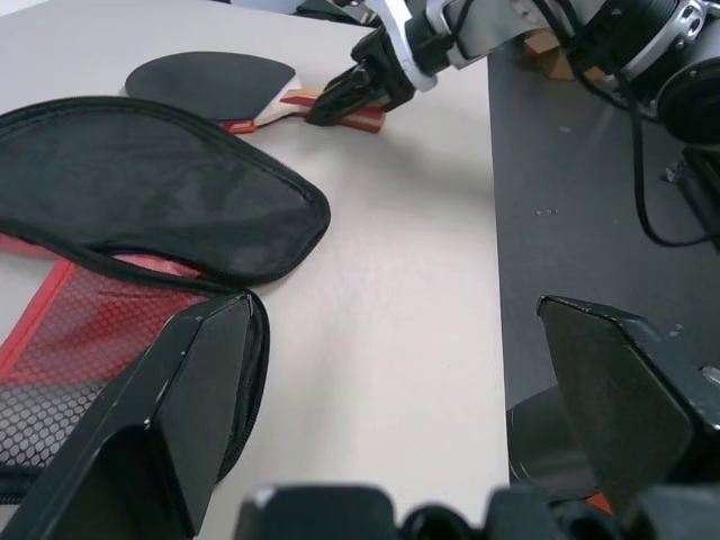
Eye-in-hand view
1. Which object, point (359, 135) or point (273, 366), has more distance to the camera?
point (359, 135)
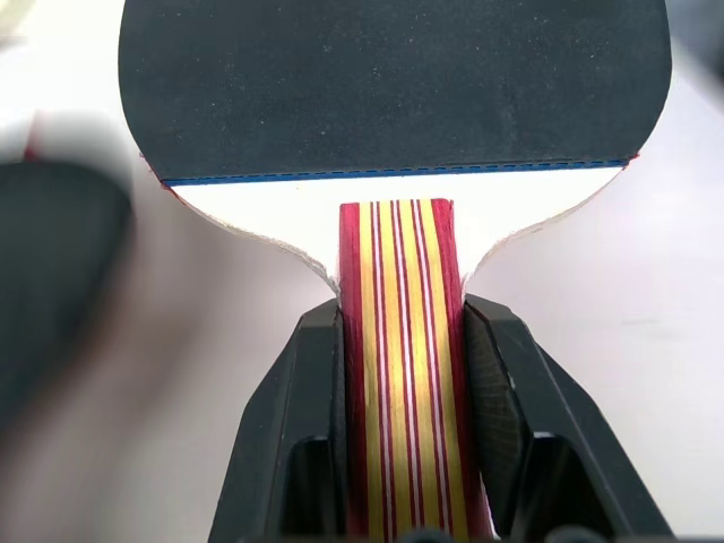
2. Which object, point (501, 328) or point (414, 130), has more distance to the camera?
point (414, 130)
